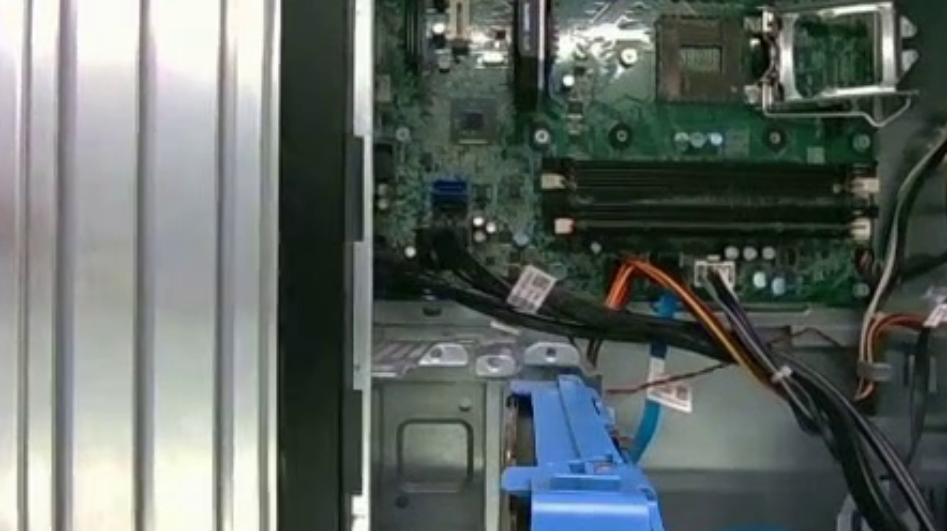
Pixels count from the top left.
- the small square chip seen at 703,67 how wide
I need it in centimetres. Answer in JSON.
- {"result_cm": 4.3}
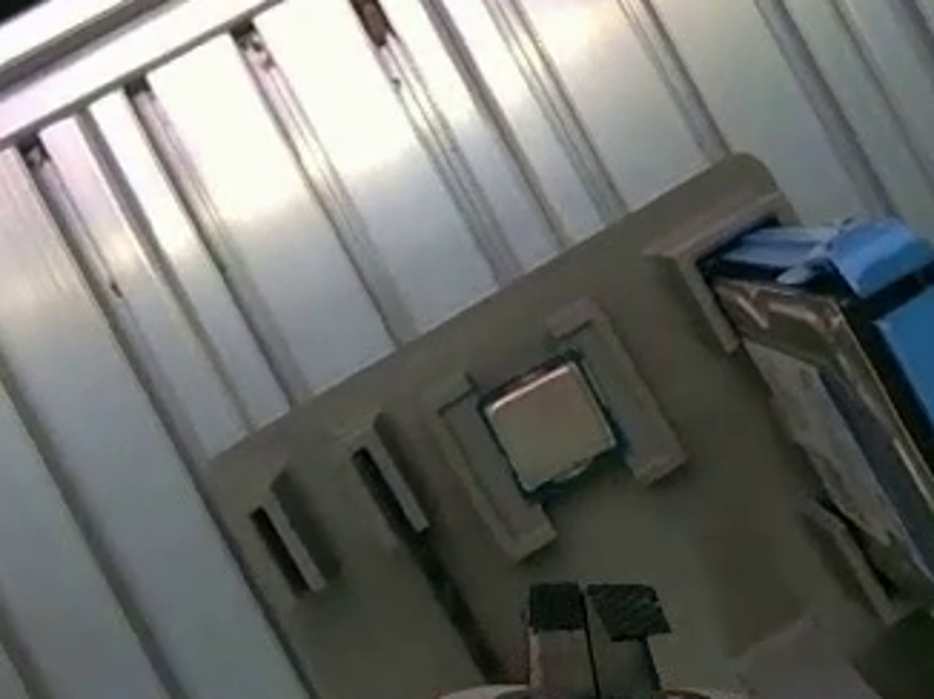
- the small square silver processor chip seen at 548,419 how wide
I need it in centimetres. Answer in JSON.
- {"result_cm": 3.4}
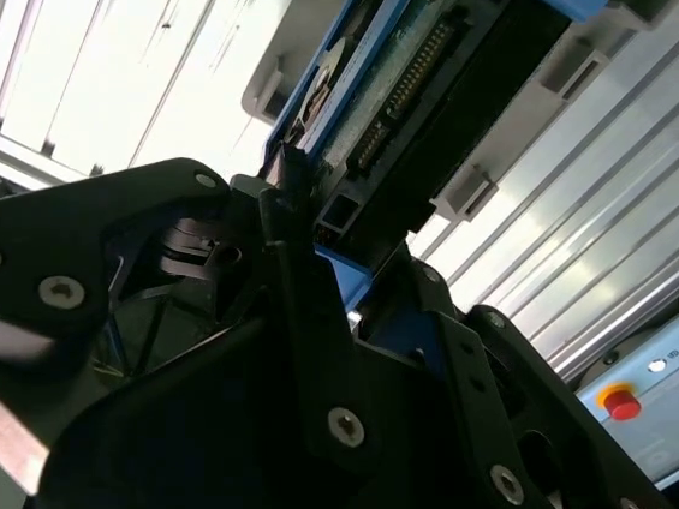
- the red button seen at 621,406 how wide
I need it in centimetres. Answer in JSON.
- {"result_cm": 2.9}
